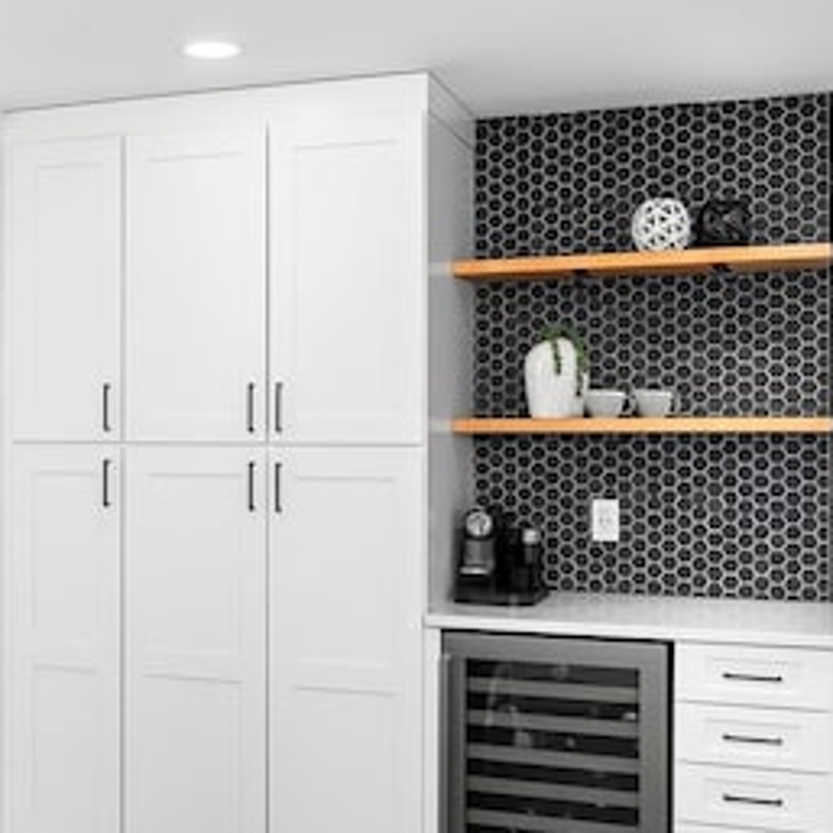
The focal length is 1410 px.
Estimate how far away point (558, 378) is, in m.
4.102
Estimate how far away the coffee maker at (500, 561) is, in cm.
407.8
